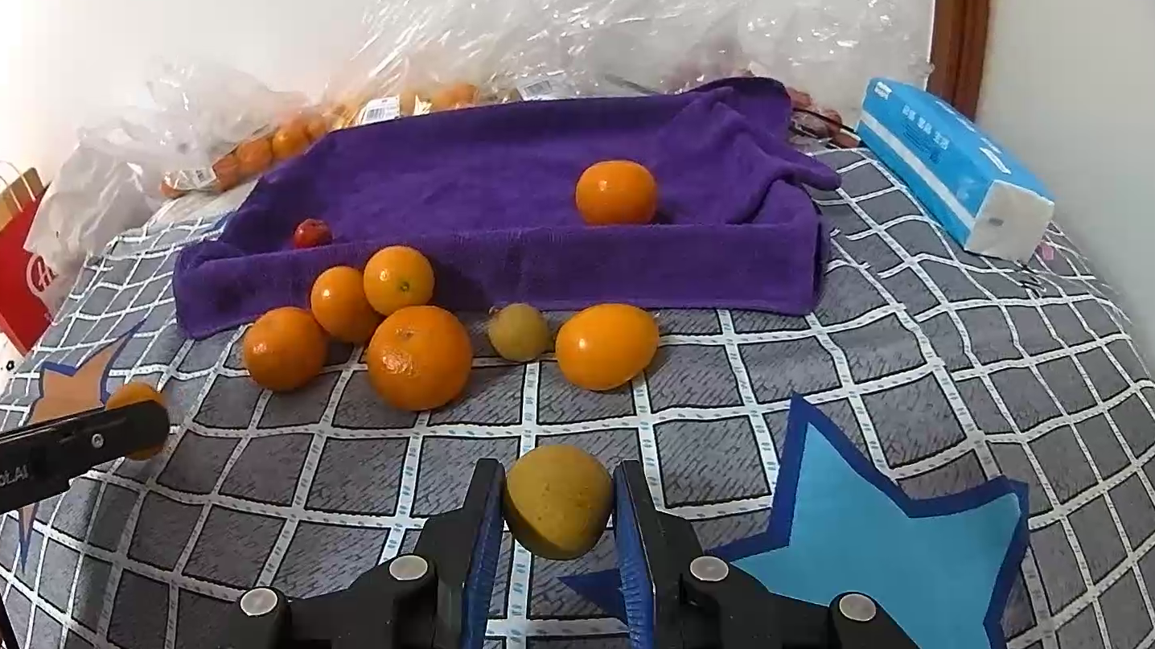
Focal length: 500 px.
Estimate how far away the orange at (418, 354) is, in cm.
19.2
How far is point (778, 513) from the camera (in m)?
0.141
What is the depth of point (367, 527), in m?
0.151
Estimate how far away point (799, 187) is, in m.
0.234
